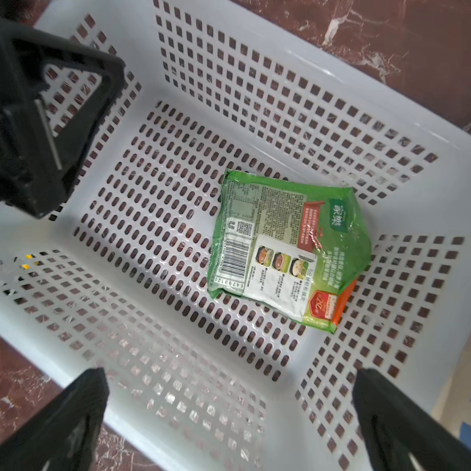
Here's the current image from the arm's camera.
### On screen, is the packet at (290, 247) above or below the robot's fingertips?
above

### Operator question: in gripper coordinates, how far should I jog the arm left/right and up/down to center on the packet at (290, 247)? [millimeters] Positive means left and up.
-61, -43

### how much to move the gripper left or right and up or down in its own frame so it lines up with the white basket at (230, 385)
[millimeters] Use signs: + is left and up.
-1, -131

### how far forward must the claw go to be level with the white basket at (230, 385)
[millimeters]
91

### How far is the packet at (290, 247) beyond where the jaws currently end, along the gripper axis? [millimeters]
167

